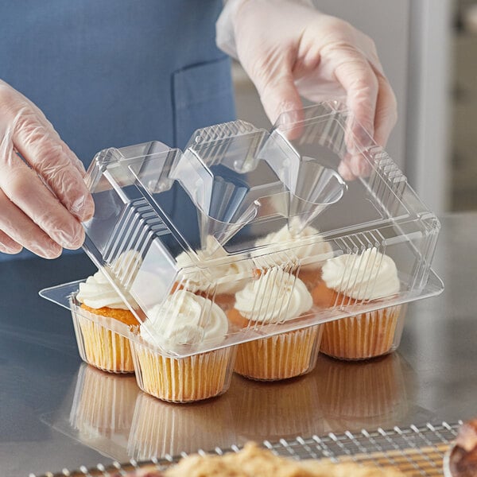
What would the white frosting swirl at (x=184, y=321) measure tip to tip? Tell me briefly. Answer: Around 5.5 cm, longest side.
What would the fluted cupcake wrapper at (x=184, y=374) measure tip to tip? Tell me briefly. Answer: Around 6.3 cm, longest side.
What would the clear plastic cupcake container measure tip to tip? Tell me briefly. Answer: Around 24.1 cm, longest side.
